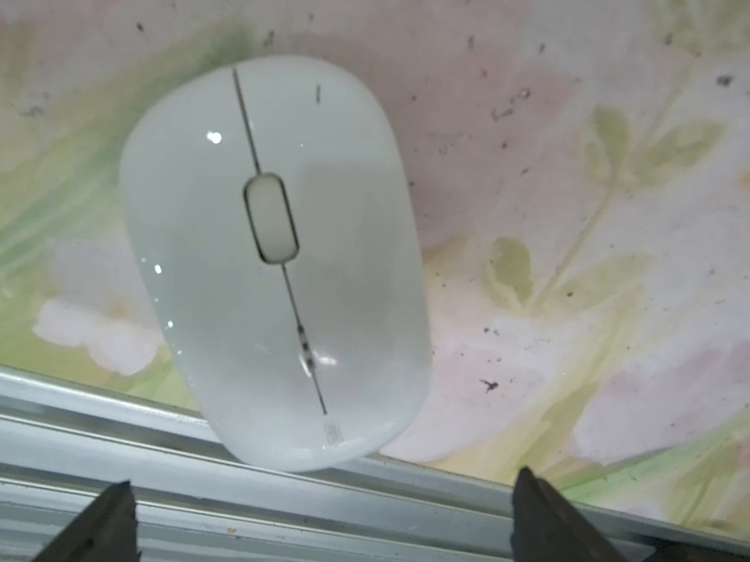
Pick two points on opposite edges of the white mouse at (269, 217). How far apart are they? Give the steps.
Physical size: about 8.9 cm
Endpoints: (229, 66), (336, 463)
Size in pixels = sqrt((336 - 229)^2 + (463 - 66)^2) = 411 px
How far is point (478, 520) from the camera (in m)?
0.203
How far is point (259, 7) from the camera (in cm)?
8.8
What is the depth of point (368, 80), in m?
0.098
